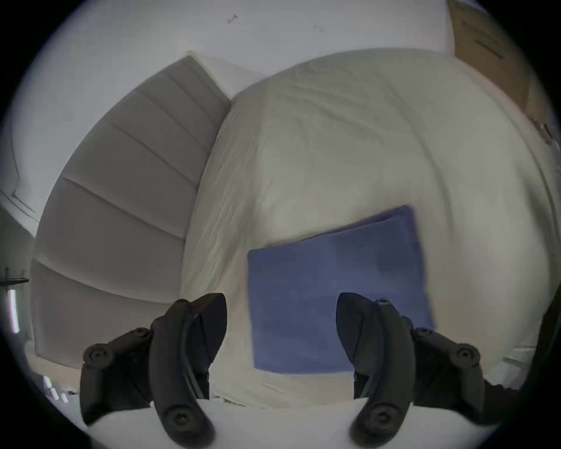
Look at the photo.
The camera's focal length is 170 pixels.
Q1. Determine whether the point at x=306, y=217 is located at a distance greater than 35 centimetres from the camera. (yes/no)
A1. No.

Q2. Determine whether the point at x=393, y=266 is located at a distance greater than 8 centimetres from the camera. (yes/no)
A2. Yes.

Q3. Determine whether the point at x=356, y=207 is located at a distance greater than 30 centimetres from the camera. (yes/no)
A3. No.

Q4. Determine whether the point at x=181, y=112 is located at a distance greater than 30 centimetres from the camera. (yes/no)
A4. Yes.

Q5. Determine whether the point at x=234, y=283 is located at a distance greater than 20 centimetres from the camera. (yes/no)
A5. Yes.

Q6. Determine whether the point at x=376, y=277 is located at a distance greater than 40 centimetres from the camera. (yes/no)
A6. No.

